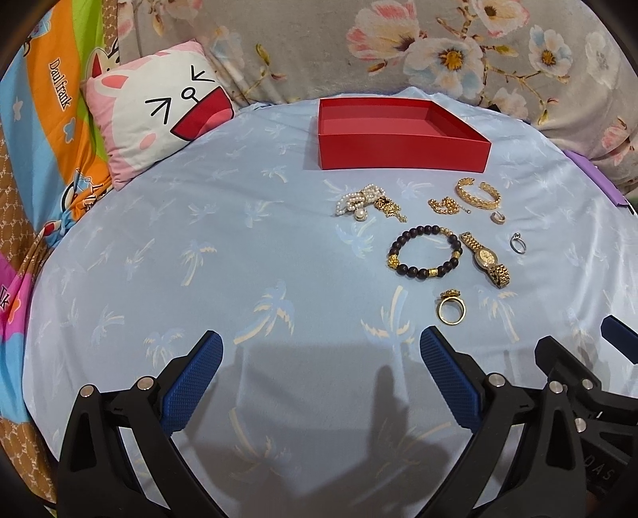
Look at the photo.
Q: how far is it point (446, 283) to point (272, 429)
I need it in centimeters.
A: 16 centimeters
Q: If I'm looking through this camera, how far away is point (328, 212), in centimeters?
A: 24 centimeters
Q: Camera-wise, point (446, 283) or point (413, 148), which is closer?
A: point (446, 283)
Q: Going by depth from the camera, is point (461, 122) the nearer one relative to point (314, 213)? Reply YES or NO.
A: NO
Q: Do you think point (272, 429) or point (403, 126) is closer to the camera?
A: point (272, 429)
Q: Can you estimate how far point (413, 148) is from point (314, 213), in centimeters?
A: 16 centimeters
